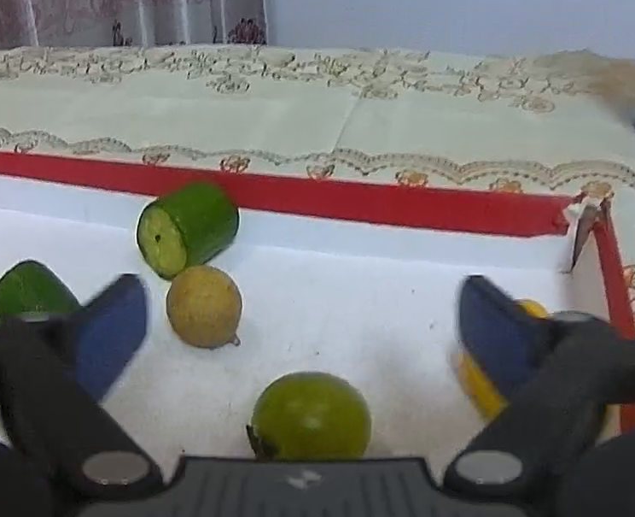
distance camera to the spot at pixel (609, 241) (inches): 8.8
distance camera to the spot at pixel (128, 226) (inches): 12.0
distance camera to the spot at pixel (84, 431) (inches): 2.6
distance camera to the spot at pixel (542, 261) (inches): 10.4
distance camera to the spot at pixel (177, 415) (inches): 8.2
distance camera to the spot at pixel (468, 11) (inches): 42.9
